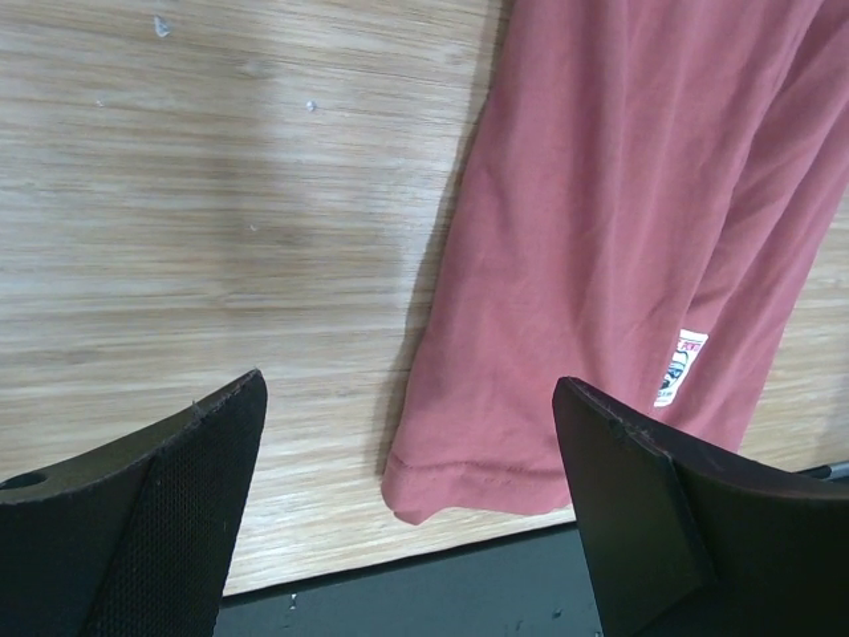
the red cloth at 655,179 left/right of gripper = Right.
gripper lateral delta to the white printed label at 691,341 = Right by 13.5 cm.
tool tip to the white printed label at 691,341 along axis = 7.3 cm.
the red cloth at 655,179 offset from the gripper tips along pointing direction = 10.2 cm.
